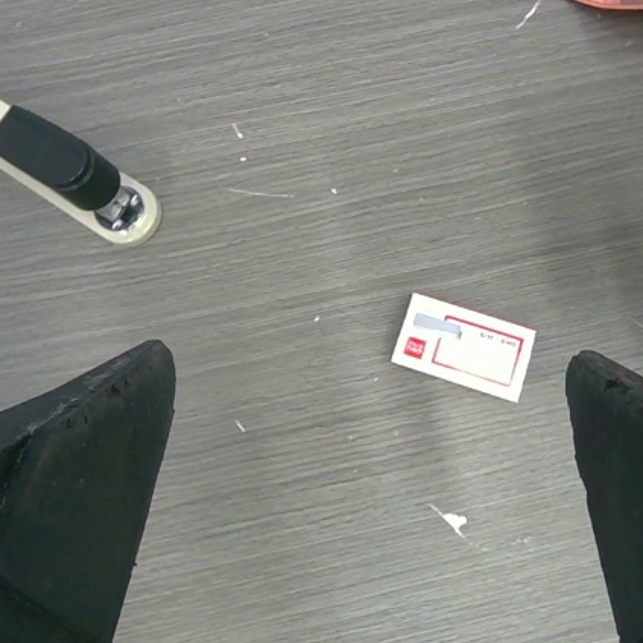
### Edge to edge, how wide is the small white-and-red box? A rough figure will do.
4 cm

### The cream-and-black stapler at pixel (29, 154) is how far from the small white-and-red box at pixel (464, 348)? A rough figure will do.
23 cm

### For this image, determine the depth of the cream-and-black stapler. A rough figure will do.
31 cm

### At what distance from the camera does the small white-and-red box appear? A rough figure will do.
34 cm

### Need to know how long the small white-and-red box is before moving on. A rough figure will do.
7 cm

